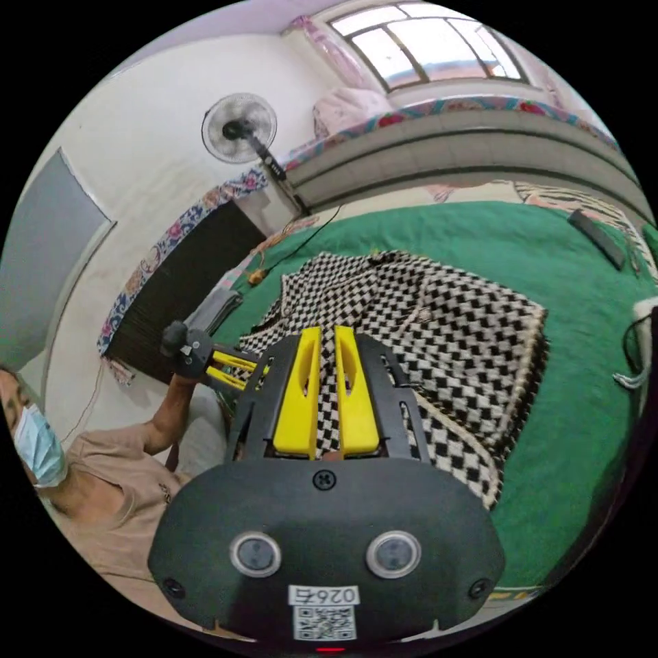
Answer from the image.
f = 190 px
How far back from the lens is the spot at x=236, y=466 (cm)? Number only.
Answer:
5
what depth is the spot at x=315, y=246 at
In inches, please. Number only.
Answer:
30
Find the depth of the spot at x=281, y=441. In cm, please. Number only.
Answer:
6
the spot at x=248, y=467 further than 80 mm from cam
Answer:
no
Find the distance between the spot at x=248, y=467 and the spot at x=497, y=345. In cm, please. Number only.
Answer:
31
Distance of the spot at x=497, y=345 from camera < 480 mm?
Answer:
yes
